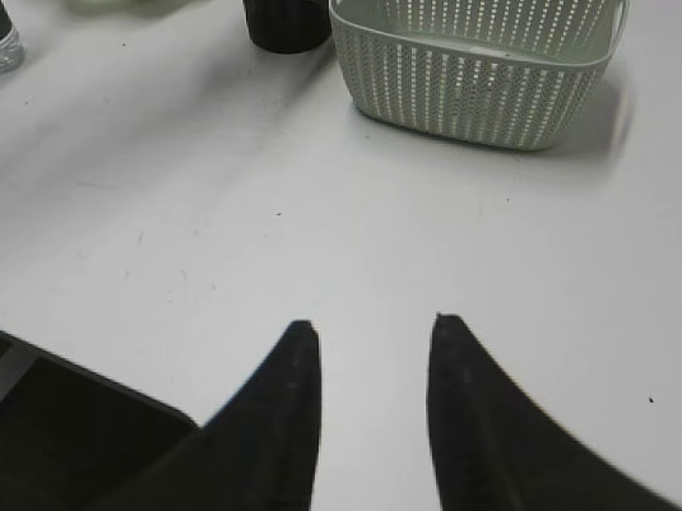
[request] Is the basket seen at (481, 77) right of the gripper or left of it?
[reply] right
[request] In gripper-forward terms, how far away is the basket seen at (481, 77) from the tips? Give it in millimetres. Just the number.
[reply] 326
